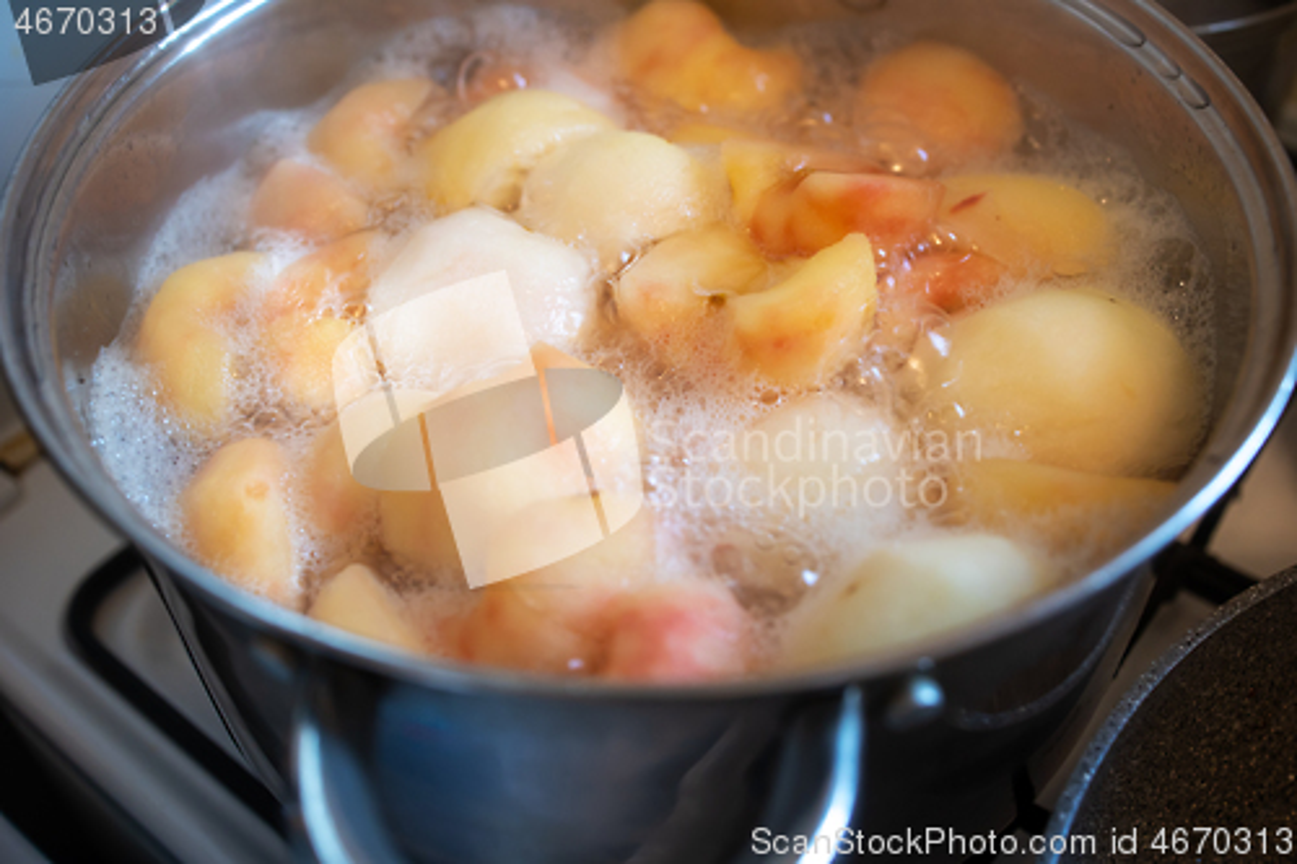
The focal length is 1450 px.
[INFO] depth to the peeled apple piece at (1070, 382): 31 cm
[INFO] point (426, 520) camera depth: 30 cm
[INFO] estimated 3D distance, the peeled apple piece at (1070, 382) to point (426, 520): 14 cm
[INFO] point (1295, 312) depth value: 28 cm
[INFO] point (1295, 312)–point (940, 522) distance: 8 cm
[INFO] point (1064, 346) depth estimate: 32 cm
